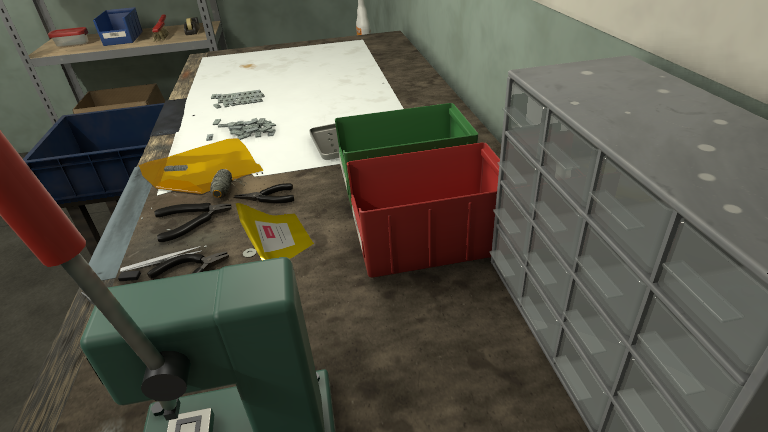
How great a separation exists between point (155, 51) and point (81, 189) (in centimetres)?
114.8

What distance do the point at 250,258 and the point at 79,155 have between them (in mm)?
1005

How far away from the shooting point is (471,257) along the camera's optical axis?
748mm

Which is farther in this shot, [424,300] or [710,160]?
[424,300]

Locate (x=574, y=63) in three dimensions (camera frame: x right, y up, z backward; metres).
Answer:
(0.228, 0.183, -0.583)

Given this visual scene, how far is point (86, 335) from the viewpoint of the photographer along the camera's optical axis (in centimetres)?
36.5

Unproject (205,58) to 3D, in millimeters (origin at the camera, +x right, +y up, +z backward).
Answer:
(-636, 561, -1733)

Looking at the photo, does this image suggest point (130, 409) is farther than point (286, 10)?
No

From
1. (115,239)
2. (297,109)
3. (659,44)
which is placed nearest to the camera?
(659,44)

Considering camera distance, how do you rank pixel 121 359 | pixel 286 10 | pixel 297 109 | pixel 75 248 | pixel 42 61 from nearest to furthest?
pixel 75 248
pixel 121 359
pixel 297 109
pixel 42 61
pixel 286 10

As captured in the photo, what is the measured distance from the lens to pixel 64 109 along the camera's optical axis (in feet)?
9.365

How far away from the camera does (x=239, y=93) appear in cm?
140.9

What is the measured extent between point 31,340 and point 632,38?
198.2 cm

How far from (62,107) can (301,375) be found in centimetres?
312.1

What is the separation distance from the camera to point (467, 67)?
1254 millimetres

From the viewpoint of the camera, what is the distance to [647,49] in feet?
1.983

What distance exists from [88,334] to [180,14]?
2774 millimetres

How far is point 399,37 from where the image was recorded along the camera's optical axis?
1817mm

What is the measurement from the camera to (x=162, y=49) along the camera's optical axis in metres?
2.407

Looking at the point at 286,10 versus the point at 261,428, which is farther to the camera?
the point at 286,10

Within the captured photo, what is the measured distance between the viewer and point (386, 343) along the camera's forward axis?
0.631 metres

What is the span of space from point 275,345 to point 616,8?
0.608m

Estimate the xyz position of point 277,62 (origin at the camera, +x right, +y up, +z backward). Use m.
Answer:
(-0.360, 0.520, -1.646)
